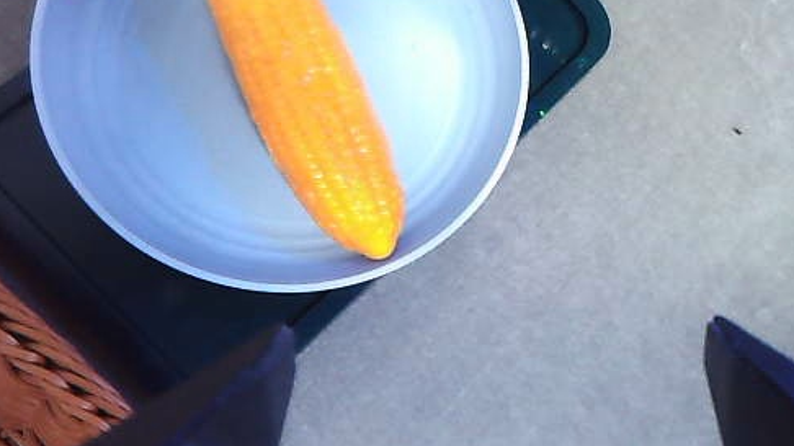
If the gripper closed right now aiming at the corn, on which side of the corn, from the camera's view, would the gripper close, right or left?
right

Which side of the corn is its near side to the gripper, left or right, as the camera sees it?
right

